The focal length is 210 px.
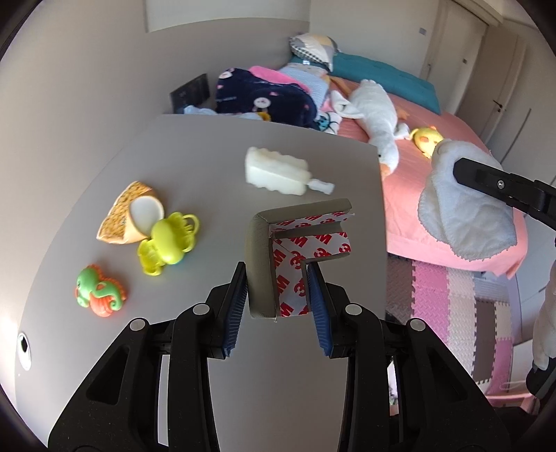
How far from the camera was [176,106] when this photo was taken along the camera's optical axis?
17.97 inches

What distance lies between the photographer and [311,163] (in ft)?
1.063

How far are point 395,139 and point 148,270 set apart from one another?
3.715ft

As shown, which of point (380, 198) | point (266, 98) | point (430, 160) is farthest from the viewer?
point (430, 160)

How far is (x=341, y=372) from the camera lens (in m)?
0.160

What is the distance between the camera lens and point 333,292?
0.088 meters

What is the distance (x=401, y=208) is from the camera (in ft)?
2.625

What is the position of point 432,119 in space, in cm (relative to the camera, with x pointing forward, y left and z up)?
(124.4, -122.8, 81.6)

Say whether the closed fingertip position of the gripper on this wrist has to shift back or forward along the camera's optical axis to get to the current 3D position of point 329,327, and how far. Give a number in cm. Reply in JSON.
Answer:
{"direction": "back", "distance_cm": 6.0}

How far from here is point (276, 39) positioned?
3.211 ft

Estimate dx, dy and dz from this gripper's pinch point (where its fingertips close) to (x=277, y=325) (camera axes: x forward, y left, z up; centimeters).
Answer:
(5.5, 0.1, -6.4)

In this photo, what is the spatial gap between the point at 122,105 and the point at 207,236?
34.5 cm

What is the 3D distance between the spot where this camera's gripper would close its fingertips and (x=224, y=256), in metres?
0.110

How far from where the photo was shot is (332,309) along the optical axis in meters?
0.078

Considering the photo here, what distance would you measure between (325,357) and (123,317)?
21.2 cm

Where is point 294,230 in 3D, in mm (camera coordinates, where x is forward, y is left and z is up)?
(127, -9, -5)

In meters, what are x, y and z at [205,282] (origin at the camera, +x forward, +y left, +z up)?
(0.205, 0.075, -0.063)

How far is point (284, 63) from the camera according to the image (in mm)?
1310

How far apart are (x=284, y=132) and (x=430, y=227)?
1.018 feet

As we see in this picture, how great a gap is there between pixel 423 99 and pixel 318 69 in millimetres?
991

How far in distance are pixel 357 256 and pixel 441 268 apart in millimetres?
1230

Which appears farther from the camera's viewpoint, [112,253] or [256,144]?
[256,144]

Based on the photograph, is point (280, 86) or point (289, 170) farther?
point (280, 86)

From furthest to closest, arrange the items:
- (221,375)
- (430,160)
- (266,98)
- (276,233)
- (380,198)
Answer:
1. (430,160)
2. (266,98)
3. (380,198)
4. (221,375)
5. (276,233)

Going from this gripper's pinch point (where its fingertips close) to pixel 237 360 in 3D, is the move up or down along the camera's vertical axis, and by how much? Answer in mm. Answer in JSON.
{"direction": "down", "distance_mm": 92}

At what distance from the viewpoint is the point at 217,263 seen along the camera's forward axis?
21.9cm
